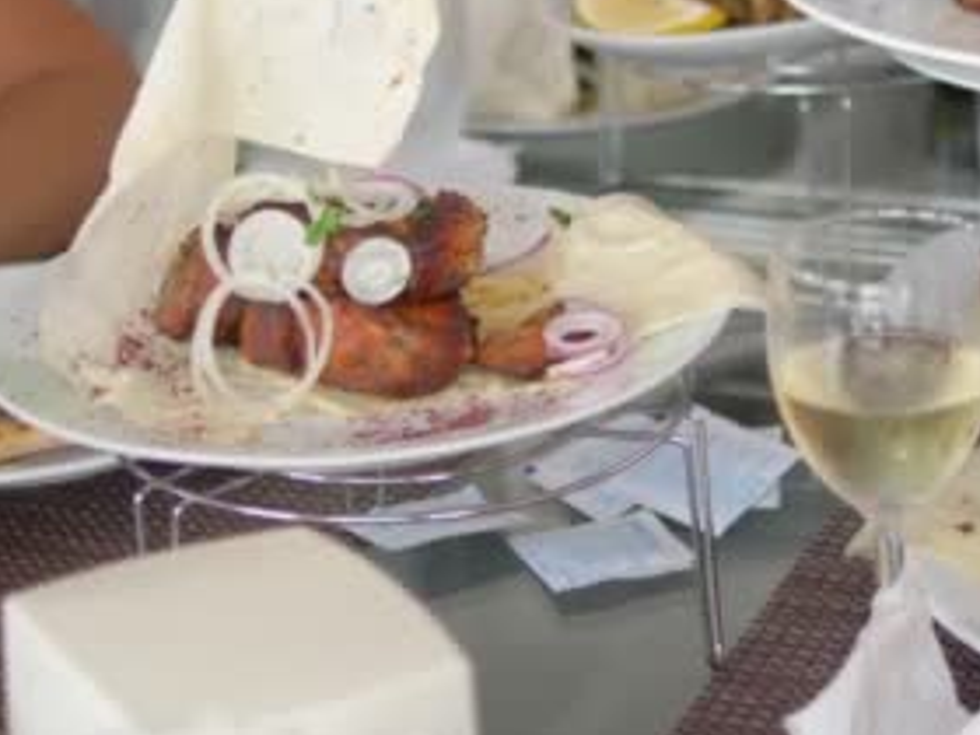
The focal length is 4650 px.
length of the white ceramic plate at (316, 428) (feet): 1
